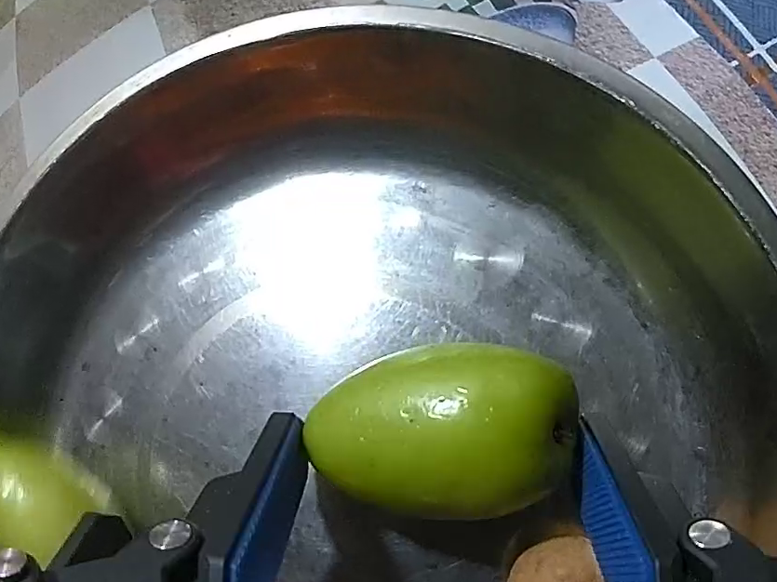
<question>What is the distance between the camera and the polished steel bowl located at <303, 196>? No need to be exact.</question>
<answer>Estimated at 0.15 m.</answer>
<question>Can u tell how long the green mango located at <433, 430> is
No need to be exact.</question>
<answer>It's about 0.05 m long.</answer>
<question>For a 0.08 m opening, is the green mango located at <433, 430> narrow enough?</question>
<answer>yes</answer>
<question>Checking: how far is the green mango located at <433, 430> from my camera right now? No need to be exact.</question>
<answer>I'd estimate 0.10 m.</answer>
